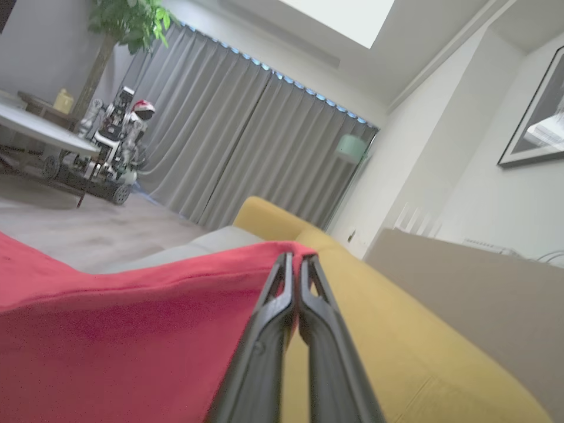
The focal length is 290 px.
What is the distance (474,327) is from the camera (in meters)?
0.650

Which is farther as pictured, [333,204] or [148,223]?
[333,204]

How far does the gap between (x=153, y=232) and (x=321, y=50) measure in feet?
8.299

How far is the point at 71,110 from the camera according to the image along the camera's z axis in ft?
8.175

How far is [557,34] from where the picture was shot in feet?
4.572

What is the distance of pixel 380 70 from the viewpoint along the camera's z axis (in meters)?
2.896

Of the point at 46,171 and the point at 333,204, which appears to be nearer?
the point at 46,171

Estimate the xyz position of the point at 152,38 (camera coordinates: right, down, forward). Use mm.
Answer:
(-1217, -1633, 2750)

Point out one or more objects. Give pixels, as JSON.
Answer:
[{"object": "garment", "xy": [80, 328]}]

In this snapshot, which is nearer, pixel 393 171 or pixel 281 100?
pixel 393 171

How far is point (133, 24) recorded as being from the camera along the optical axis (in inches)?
102.28

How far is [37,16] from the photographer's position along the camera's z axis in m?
2.141

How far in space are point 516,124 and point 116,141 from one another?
268.5 centimetres

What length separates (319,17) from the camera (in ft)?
8.455

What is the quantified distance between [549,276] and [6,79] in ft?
10.691

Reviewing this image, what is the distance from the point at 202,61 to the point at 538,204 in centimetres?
341.1

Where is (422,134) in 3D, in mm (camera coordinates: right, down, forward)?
(857, -468, 1733)

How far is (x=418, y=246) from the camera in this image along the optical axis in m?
1.104
